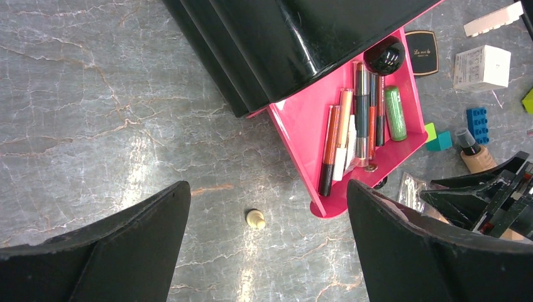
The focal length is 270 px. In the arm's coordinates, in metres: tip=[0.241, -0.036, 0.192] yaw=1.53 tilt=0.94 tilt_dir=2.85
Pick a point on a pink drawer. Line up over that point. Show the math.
Pink drawer: pixel (302, 125)
Going straight down, the gripper lands at: (220, 169)
Error right in the picture: about 0.077 m
Error up in the picture: about 0.047 m
Picture right, in the arm's axes = (cos(yaw), sin(yaw)) = (cos(1.53), sin(1.53)) = (0.041, 0.999)
Picture up, in the arm's axes = (-sin(yaw), cos(yaw)) = (-0.999, 0.041)
Move = error right * picture right + error up * picture up = 0.077 * (0.041, 0.999) + 0.047 * (-0.999, 0.041) = (-0.044, 0.079) m
New position = tip + move = (0.241, -0.036) + (-0.044, 0.079) = (0.197, 0.043) m
Distance to move = sqrt((-0.044)^2 + 0.079^2) = 0.090 m
Lined up already (within 0.02 m)? 0.090 >= 0.02, so no
